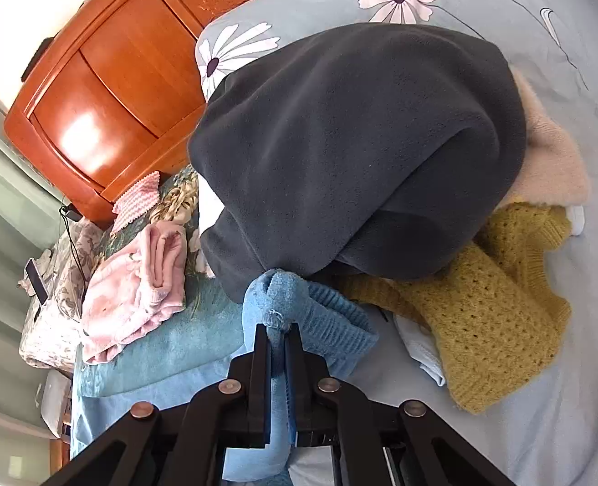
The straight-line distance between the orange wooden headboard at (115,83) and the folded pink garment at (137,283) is 54cm.
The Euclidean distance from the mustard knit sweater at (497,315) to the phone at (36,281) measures 109cm.
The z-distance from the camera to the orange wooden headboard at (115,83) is 52cm.
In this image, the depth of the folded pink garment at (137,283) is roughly 42cm.
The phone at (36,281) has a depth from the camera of 61cm.
